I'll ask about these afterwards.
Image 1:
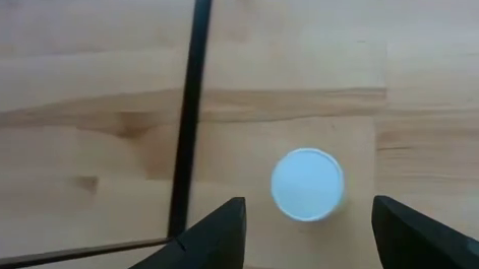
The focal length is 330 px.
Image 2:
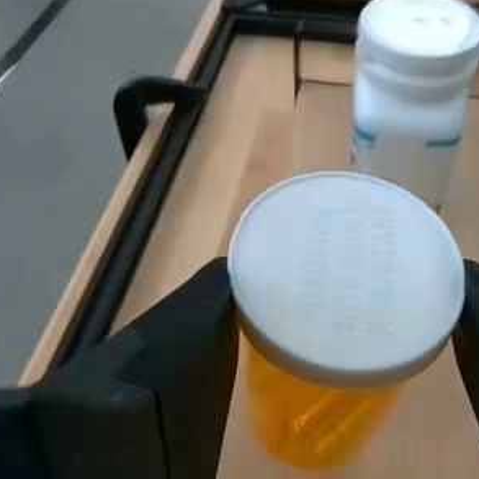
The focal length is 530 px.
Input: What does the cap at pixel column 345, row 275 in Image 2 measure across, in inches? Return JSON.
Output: {"value_in": 1.7}
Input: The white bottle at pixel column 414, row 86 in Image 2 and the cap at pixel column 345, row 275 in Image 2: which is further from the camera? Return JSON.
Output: {"value": "white bottle"}
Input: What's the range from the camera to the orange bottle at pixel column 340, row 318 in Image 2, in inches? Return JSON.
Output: {"value_in": 3.6}
